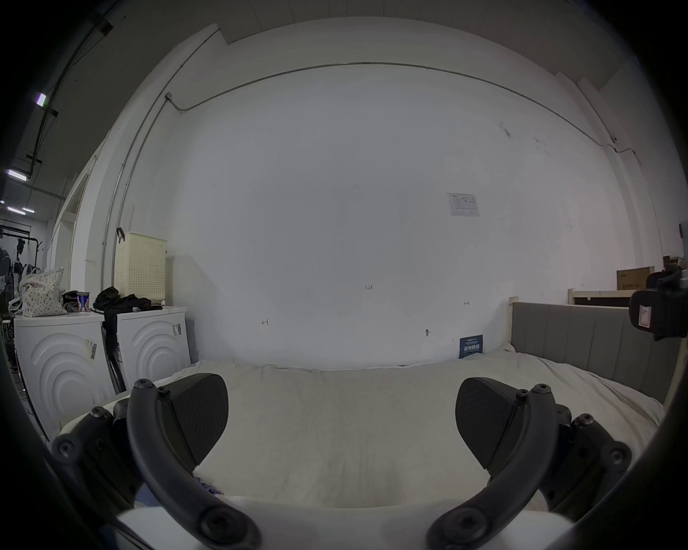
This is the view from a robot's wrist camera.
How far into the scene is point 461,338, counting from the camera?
about 109.6 centimeters

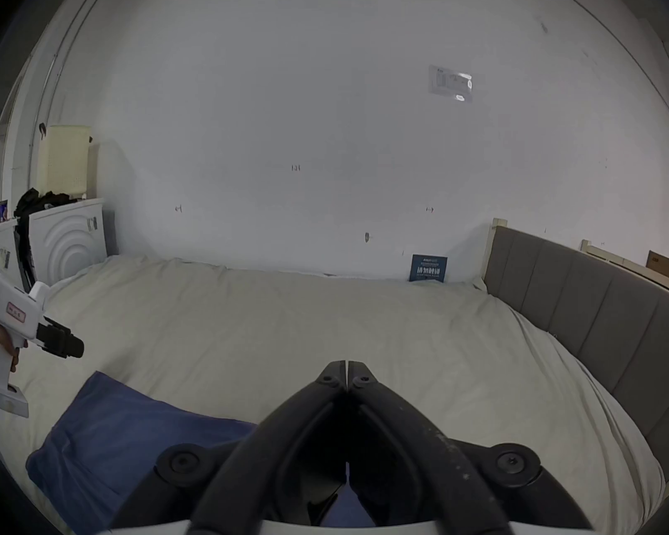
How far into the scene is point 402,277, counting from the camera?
about 108.8 centimeters

